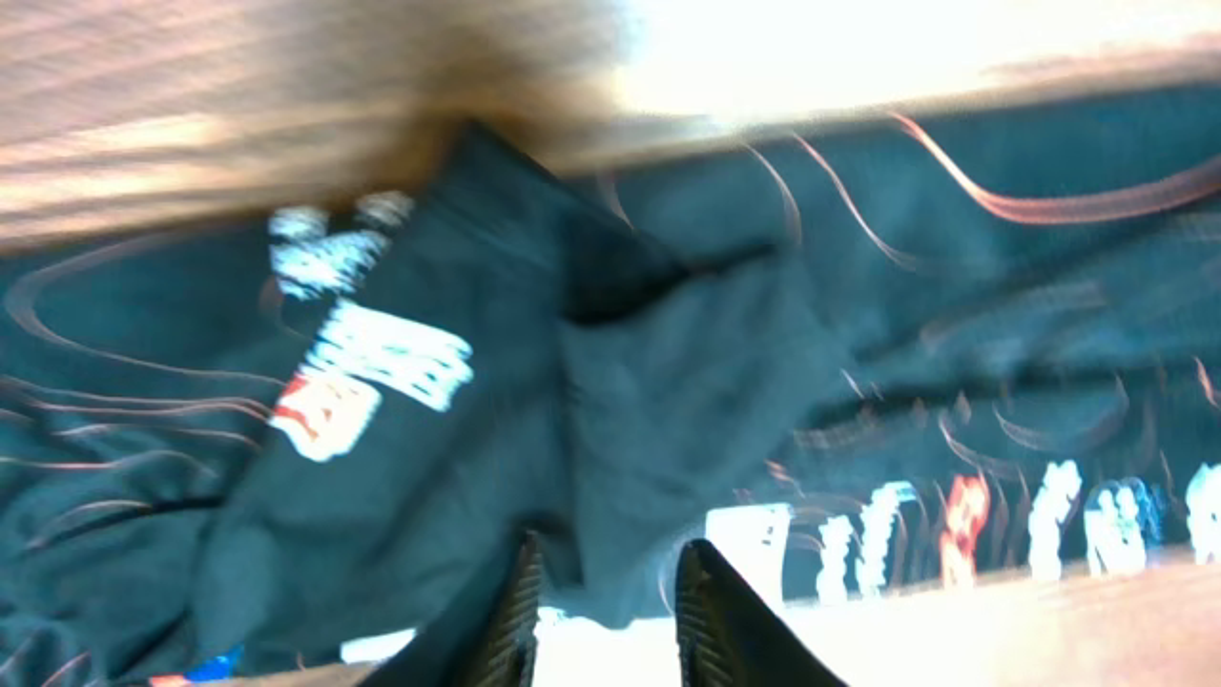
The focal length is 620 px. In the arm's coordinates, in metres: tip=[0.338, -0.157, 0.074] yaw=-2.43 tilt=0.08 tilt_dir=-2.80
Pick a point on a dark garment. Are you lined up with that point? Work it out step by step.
Dark garment: at (613, 373)
Going straight down, the gripper lands at: (589, 360)
Gap right in the picture ≈ 0.007 m
Gap up in the picture ≈ -0.003 m
Picture right, in the arm's axes = (cos(yaw), sin(yaw)) = (cos(-2.43), sin(-2.43)) = (-0.757, -0.653)
Picture up, in the arm's axes = (-sin(yaw), cos(yaw)) = (0.653, -0.757)
Move = gap right × picture right + gap up × picture up = 0.007 × (-0.757, -0.653) + (-0.003) × (0.653, -0.757) = (-0.007, -0.002) m
Goal = tip + move = (0.338, -0.157) + (-0.007, -0.002) = (0.331, -0.159) m
Distance to move = √((-0.007)² + (-0.002)²) = 0.007 m
Lined up (within 0.02 m)? 0.007 < 0.02, so yes
